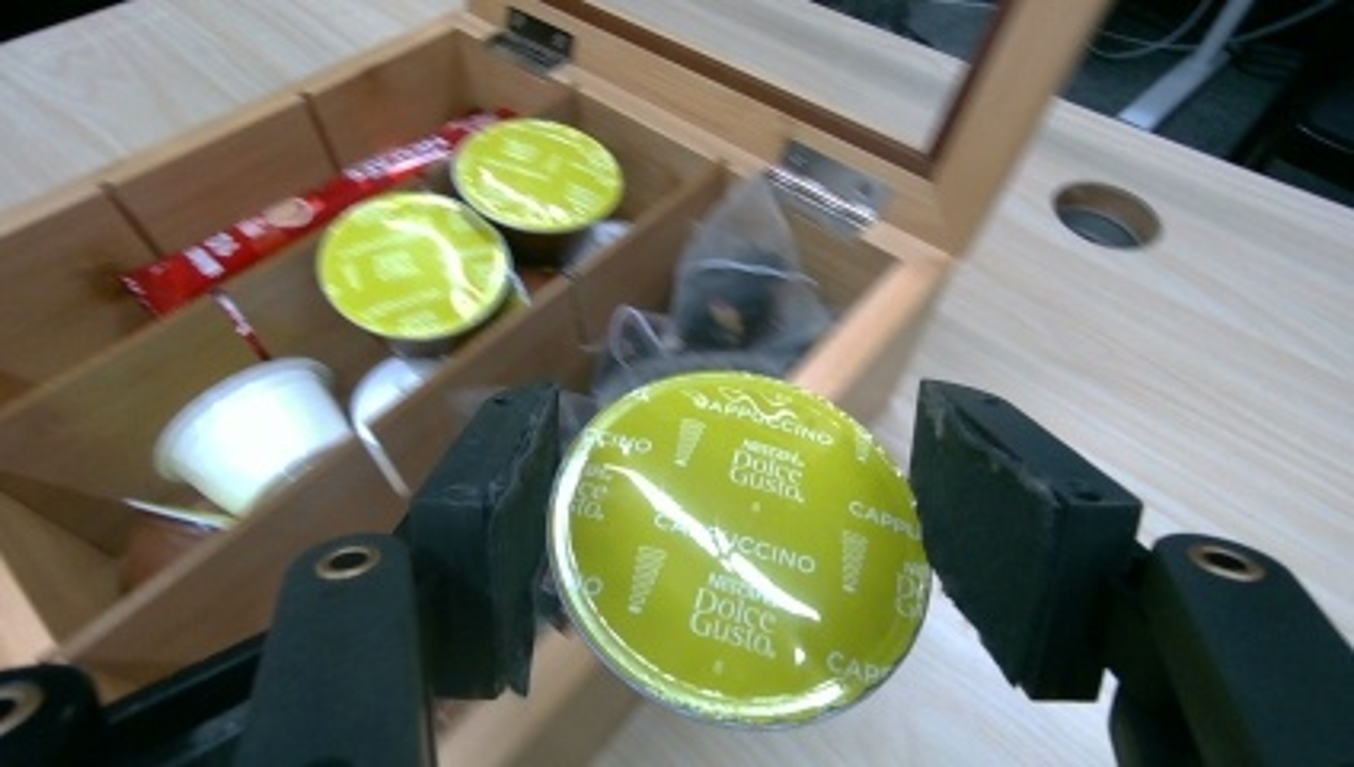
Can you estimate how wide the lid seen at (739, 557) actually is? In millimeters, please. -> 51 mm
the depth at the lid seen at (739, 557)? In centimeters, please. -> 9.3 cm
